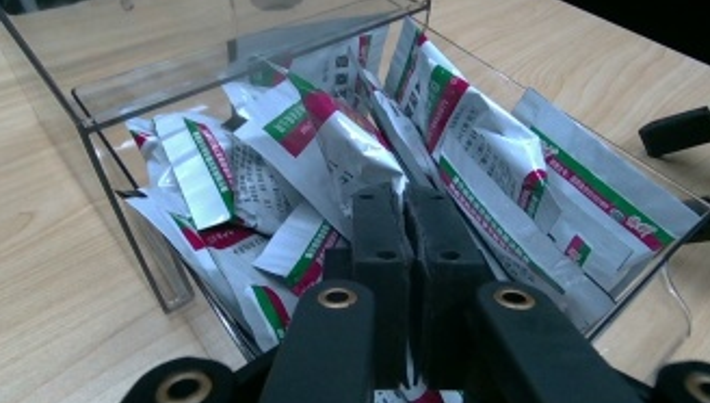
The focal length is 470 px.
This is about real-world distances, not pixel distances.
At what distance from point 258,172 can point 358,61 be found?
0.294 ft

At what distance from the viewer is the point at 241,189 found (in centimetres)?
16.2

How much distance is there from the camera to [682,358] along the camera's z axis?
0.22m

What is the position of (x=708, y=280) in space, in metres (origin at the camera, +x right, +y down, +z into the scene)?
(0.191, 0.043, 0.254)

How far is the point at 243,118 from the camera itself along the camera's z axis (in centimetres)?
14.5

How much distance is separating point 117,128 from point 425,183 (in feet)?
0.38

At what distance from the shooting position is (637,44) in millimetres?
439

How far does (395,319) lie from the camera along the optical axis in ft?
0.26

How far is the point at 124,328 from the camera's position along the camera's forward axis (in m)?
0.21

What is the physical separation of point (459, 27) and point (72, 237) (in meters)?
0.36

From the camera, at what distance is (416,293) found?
0.09 meters

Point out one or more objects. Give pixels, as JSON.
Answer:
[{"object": "sachets", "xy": [325, 141]}]

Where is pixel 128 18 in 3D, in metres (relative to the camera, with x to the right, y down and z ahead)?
(-0.150, -0.122, 0.308)

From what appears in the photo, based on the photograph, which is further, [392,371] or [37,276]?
[37,276]

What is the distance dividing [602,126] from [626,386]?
1.110 ft

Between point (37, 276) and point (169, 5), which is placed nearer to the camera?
point (37, 276)

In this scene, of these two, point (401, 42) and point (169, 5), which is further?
point (169, 5)

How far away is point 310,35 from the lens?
7.82 inches
